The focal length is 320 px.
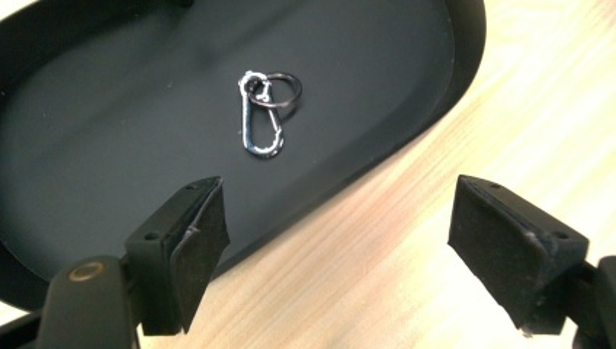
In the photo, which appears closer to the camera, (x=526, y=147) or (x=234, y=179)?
(x=234, y=179)

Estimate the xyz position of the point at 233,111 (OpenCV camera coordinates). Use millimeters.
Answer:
(-44, -37, 184)

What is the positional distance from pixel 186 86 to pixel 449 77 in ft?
0.541

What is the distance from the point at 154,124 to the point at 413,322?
18.8cm

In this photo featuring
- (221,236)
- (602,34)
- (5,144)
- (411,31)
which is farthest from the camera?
(602,34)

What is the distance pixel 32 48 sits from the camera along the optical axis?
6.58 inches

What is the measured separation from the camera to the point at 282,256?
17.8 cm

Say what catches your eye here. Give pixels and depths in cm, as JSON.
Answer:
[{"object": "black tray", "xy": [89, 146], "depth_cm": 17.2}]

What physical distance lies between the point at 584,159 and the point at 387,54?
0.509 feet

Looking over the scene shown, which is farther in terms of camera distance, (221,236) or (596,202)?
(596,202)

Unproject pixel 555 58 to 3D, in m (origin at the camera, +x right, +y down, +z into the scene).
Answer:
(0.176, -0.082, 0.222)

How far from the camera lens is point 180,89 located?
182mm

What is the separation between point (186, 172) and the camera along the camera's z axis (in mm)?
177

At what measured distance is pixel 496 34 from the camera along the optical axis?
217 mm

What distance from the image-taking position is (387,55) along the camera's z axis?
201mm

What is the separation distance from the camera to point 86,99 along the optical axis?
17.4 cm

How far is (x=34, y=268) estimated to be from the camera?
0.161 meters

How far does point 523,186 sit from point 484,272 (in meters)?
0.154
